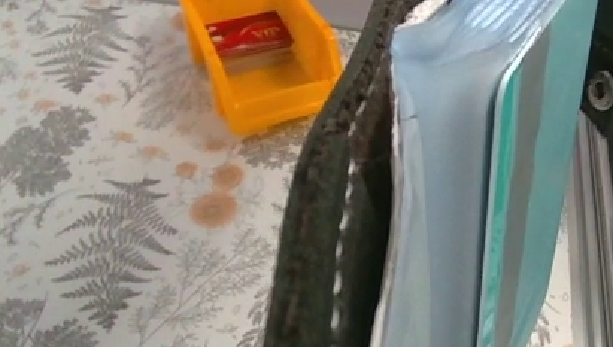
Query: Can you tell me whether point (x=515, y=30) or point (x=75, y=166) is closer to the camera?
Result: Point (x=515, y=30)
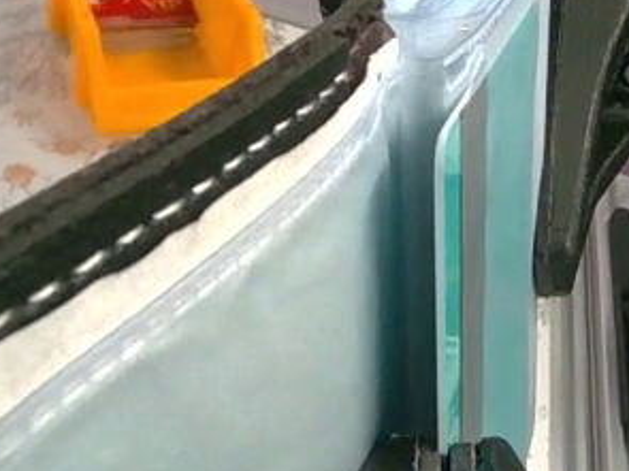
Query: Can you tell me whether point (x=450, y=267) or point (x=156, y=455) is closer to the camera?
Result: Point (x=156, y=455)
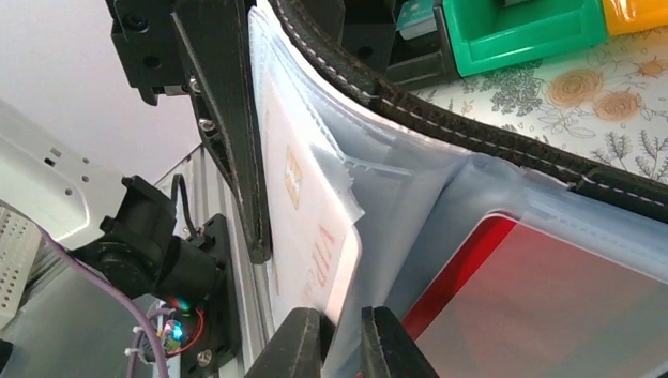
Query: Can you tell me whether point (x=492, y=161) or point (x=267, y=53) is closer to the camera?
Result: Point (x=492, y=161)
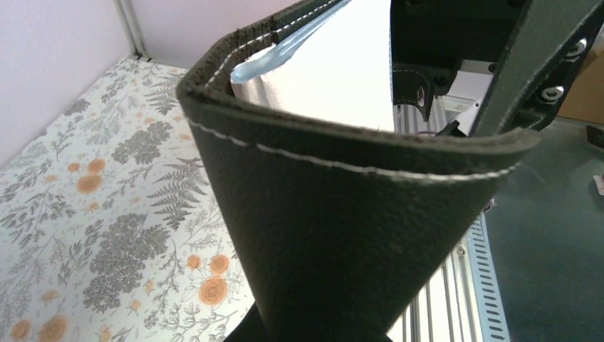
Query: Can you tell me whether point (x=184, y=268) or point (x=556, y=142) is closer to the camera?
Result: Point (x=184, y=268)
